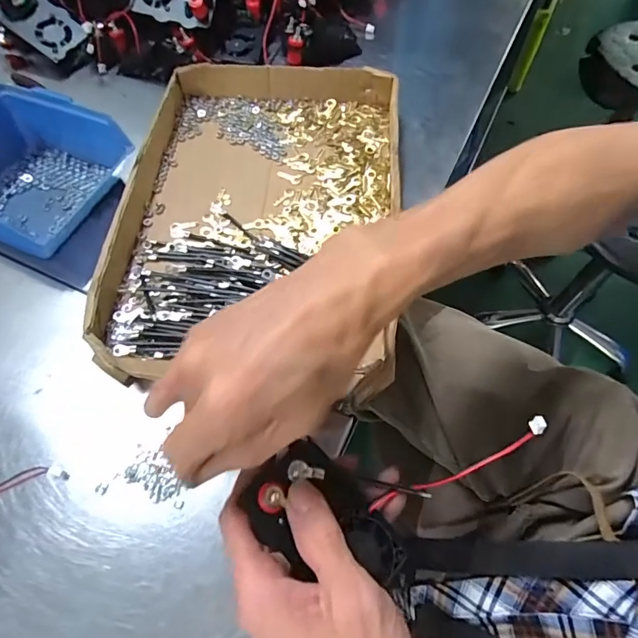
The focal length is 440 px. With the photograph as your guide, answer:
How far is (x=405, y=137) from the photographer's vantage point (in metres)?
0.440

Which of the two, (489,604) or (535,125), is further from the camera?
(535,125)

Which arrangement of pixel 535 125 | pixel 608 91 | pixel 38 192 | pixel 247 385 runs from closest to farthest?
1. pixel 247 385
2. pixel 38 192
3. pixel 608 91
4. pixel 535 125

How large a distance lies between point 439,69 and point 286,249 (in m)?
0.299

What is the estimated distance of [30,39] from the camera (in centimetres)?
48.0

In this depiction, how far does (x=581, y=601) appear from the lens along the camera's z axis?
32.8 cm

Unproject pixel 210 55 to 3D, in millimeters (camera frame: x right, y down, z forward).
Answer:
(-121, -292, 491)

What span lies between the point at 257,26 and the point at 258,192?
253 mm

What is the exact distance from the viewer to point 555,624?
0.334 m

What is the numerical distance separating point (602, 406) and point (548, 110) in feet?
5.227

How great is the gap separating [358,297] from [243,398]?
0.237 feet

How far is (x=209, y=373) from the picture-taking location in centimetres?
18.9

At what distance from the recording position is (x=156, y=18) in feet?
1.591

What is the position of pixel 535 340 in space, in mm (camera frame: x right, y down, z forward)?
(549, 53, 1120)

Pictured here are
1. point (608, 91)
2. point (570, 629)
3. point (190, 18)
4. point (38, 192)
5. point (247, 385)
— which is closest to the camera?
point (247, 385)

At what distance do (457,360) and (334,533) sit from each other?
0.775 ft

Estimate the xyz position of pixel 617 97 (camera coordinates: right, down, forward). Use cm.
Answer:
(69.1, -51.2, 102.4)

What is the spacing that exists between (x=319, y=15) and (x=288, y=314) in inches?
18.55

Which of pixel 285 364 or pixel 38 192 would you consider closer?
pixel 285 364

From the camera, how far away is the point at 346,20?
1.730 feet

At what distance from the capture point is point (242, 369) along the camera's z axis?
0.189 metres

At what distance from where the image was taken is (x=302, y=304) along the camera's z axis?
0.208 metres

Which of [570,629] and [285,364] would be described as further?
[570,629]
